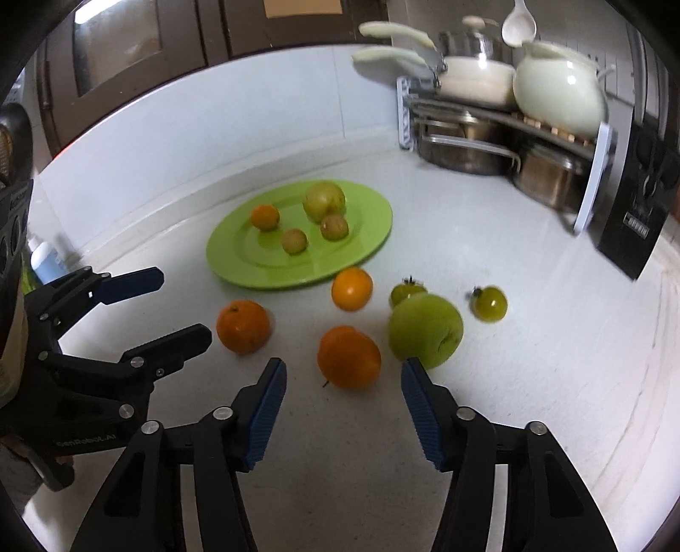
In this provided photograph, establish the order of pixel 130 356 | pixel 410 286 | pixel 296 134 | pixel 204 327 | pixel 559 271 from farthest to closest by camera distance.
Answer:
pixel 296 134 → pixel 559 271 → pixel 410 286 → pixel 204 327 → pixel 130 356

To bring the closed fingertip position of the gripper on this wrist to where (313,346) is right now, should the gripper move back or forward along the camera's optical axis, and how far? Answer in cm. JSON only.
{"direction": "forward", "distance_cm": 6.5}

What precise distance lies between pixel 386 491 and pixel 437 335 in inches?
3.84

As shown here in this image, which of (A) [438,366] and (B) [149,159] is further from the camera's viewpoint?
(B) [149,159]

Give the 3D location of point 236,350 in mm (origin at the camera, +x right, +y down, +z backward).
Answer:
(-81, 44, -182)

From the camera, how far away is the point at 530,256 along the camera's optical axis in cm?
23.7

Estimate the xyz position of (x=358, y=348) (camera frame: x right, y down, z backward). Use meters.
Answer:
(0.009, 0.033, -0.149)

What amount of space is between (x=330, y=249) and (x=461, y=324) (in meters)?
0.157

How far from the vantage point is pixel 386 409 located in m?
0.154

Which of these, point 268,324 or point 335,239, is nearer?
point 268,324

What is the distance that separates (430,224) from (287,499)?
0.301m

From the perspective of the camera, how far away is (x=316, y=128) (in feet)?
1.379

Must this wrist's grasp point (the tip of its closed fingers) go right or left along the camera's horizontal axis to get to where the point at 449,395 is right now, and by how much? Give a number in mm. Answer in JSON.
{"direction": "right", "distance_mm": 38}

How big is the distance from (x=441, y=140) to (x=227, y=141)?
1.151ft

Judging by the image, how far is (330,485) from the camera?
0.122 metres

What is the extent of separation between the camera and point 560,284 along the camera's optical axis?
0.204 m

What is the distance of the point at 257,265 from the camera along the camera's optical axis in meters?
0.256

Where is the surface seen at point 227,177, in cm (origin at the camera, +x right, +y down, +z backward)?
(-20.3, -20.0, -39.2)

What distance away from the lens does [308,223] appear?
1.012 ft

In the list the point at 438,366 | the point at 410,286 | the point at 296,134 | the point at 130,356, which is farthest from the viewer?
the point at 296,134

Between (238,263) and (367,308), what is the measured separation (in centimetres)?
14.4

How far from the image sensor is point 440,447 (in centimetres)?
6.5

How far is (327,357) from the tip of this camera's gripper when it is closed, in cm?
2.2

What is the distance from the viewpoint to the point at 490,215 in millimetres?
300

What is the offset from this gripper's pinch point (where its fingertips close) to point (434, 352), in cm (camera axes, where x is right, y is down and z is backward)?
(5.2, -0.1, -1.6)

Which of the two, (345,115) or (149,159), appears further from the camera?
(345,115)

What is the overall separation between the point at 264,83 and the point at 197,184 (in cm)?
21.2
